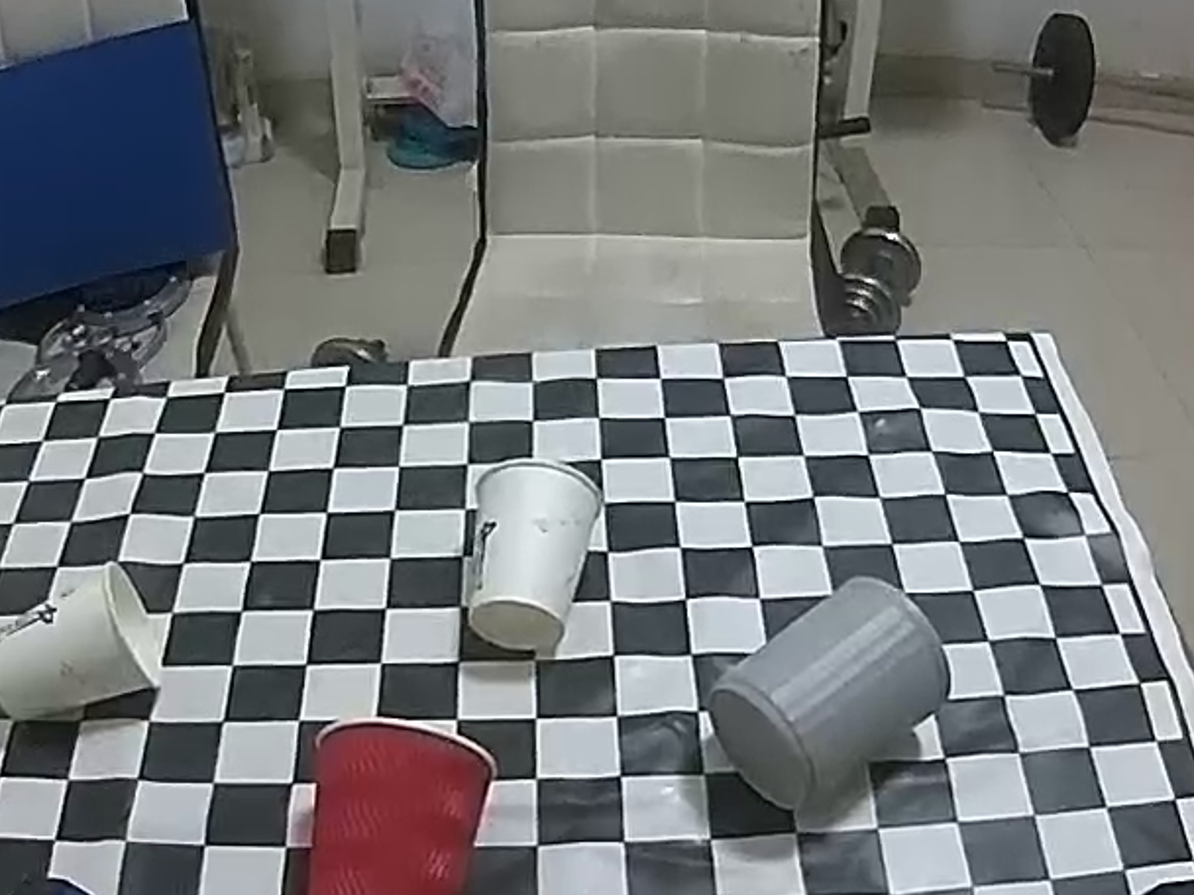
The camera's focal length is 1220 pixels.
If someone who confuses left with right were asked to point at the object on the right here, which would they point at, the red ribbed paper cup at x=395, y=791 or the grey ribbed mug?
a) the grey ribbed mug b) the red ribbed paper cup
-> b
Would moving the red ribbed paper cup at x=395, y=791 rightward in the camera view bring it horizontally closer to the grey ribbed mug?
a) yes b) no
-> a
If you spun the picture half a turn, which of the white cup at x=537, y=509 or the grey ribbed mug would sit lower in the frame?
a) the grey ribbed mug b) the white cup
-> b
